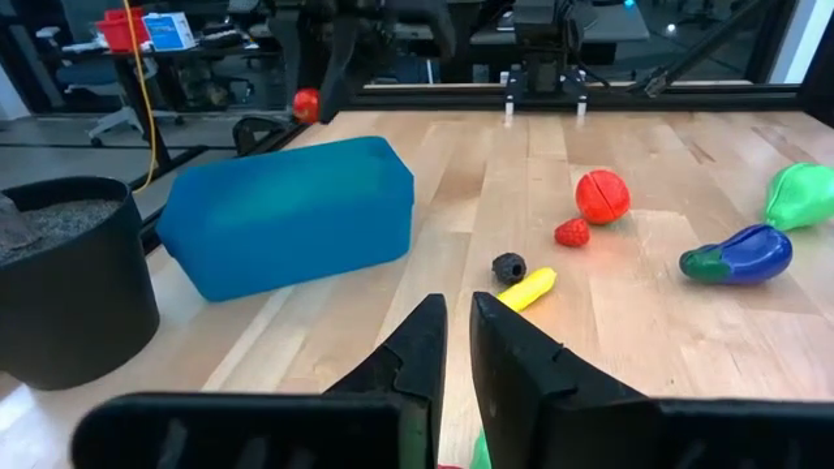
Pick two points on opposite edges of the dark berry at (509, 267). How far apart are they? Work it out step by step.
Physical span ≈ 2.3 cm
Opposite edges: (495, 275), (525, 260)
Span in pixels = √((525 - 495)² + (275 - 260)²) = 34 px
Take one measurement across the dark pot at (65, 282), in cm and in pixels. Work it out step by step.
Physical span ≈ 13.6 cm
Opposite edges: (80, 177), (80, 384)
Span in pixels = 384 - 177 = 207 px
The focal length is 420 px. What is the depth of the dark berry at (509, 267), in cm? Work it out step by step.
Depth = focal length × physical span / span in pixels = 420 × 2.3 / 34 = 28.4 cm
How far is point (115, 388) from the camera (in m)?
0.25
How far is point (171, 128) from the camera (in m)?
3.51
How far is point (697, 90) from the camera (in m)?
0.62
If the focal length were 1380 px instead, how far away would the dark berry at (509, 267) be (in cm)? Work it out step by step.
Depth = focal length × physical span / span in pixels = 1380 × 2.3 / 34 = 93.4 cm
